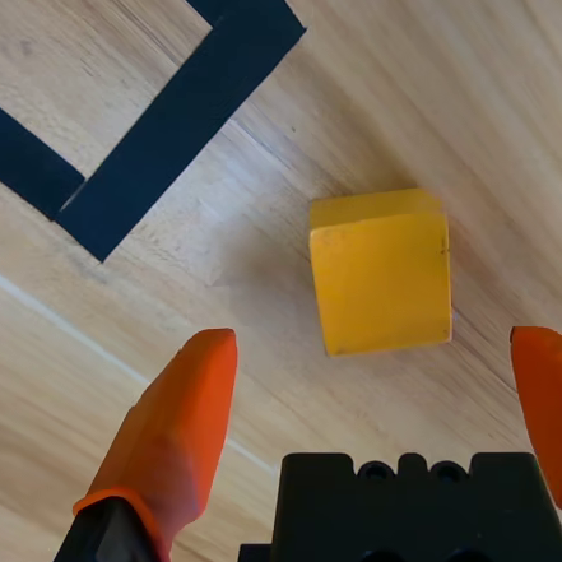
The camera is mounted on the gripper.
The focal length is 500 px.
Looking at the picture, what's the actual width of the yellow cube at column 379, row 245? 0.037 m.
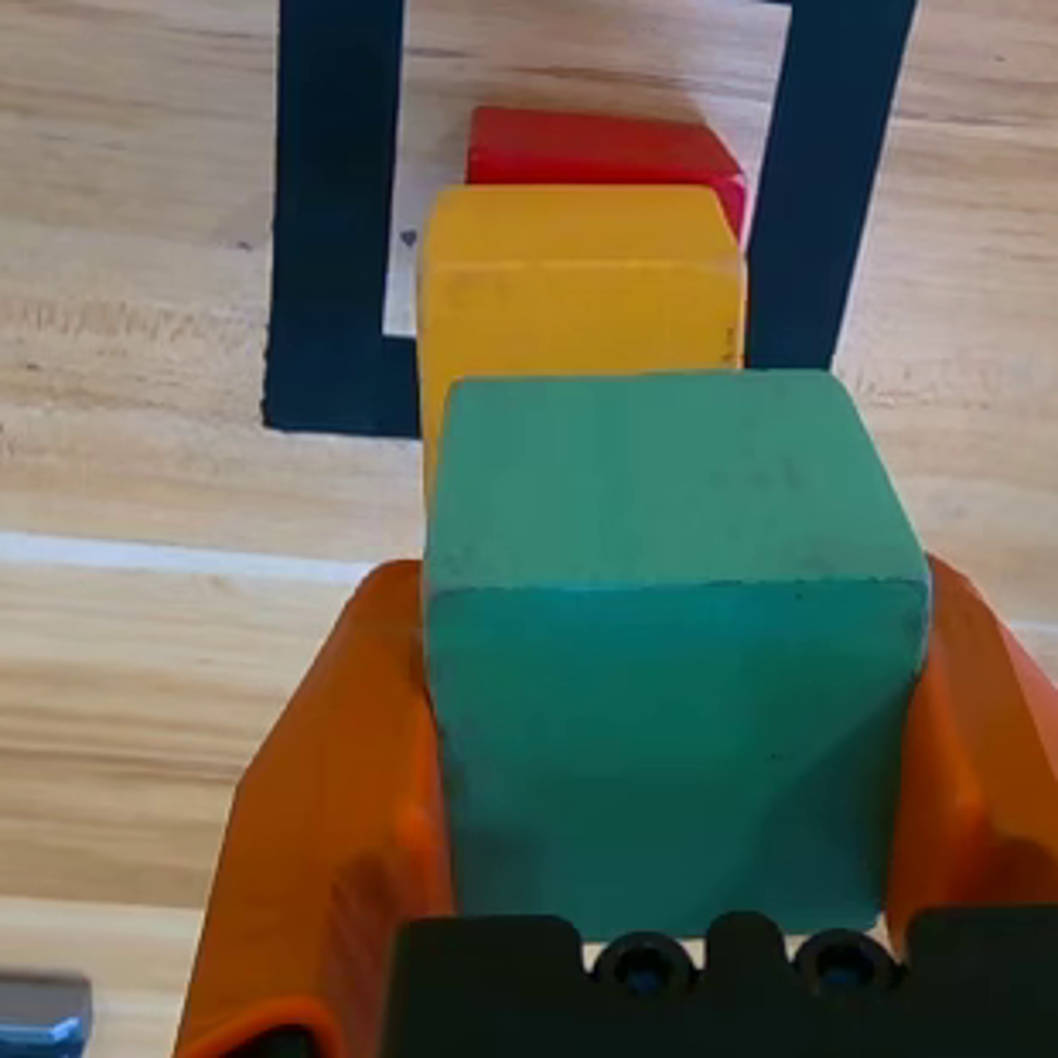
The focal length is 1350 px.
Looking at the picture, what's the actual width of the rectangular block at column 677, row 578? 0.041 m.
